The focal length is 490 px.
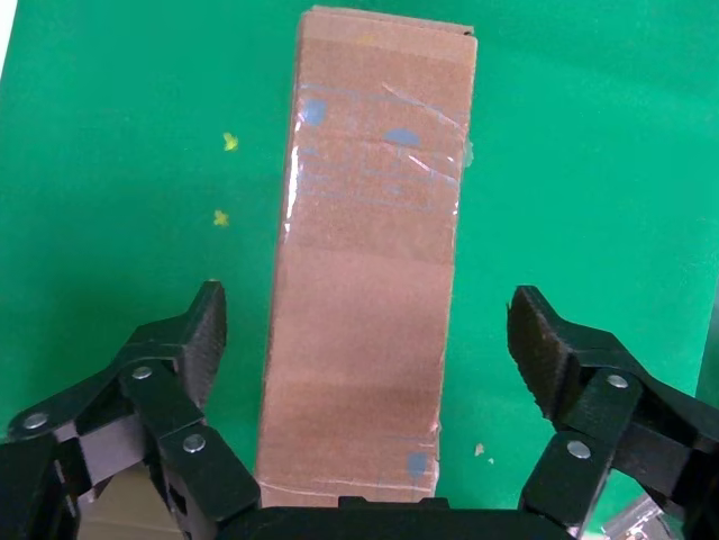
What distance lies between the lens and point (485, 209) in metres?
0.40

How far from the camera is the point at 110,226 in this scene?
1.229ft

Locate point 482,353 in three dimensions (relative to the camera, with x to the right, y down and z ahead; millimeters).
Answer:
(98, 67, 395)

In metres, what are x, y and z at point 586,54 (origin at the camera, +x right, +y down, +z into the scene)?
(0.184, -0.175, 0.404)

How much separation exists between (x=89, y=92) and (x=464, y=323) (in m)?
0.35

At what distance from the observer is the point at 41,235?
1.219 feet

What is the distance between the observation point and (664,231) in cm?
40.7

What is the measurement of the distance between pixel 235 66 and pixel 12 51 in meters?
0.17

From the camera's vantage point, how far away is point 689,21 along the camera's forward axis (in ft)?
1.35

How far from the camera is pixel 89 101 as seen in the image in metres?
0.37

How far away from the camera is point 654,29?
0.41 metres

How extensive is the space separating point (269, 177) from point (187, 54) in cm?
11.6

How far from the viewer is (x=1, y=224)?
0.37 metres

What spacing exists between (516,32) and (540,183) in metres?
0.12

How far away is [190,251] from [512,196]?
0.26 m

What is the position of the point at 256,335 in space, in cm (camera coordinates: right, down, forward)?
(-8.1, 5.2, 38.1)

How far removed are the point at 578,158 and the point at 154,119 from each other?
339mm

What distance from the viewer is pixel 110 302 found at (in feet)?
1.23
